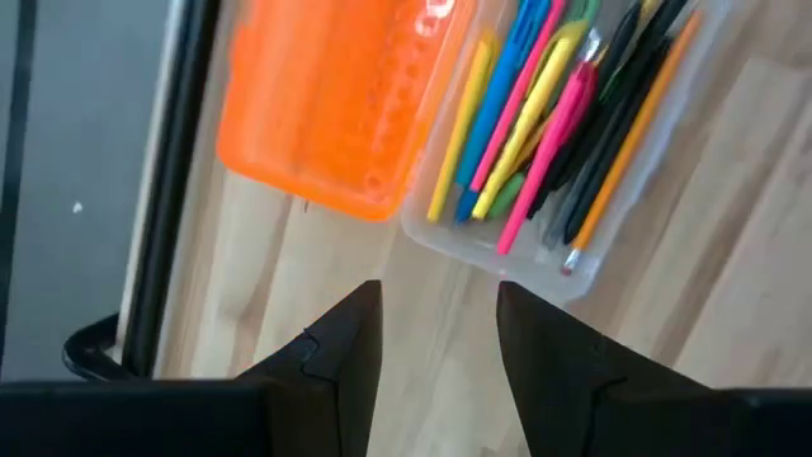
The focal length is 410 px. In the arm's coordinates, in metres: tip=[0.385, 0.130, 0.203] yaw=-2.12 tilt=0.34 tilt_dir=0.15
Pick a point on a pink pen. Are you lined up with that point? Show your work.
Pink pen: pixel (571, 108)
Going straight down, the gripper lands at: (484, 236)
Offset right in the image ≈ 0.054 m
Offset up in the image ≈ 0.082 m
Image right, in the arm's axes = (cos(yaw), sin(yaw)) = (cos(-2.12), sin(-2.12)) = (-0.522, -0.853)
Image up, in the arm's axes = (-sin(yaw), cos(yaw)) = (0.853, -0.522)
Move = offset right · image right + offset up · image up = 0.054 · (-0.522, -0.853) + 0.082 · (0.853, -0.522) = (0.042, -0.089) m
Target = tip + move = (0.385, 0.130) + (0.042, -0.089) = (0.427, 0.041) m
Length of the move = √(0.042² + (-0.089)²) = 0.098 m
Lined up (within 0.02 m)? 0.098 ≥ 0.02, so no
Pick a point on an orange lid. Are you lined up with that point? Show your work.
Orange lid: pixel (343, 62)
Going straight down, the gripper lands at: (484, 236)
Offset right in the image ≈ -0.101 m
Offset up in the image ≈ 0.125 m
Image right, in the arm's axes = (cos(yaw), sin(yaw)) = (cos(-2.12), sin(-2.12)) = (-0.522, -0.853)
Image up, in the arm's axes = (-sin(yaw), cos(yaw)) = (0.853, -0.522)
Move = offset right · image right + offset up · image up = -0.101 · (-0.522, -0.853) + 0.125 · (0.853, -0.522) = (0.159, 0.021) m
Target = tip + move = (0.385, 0.130) + (0.159, 0.021) = (0.544, 0.151) m
Length of the move = √(0.159² + 0.021²) = 0.160 m
Lined up (within 0.02 m)? 0.160 ≥ 0.02, so no
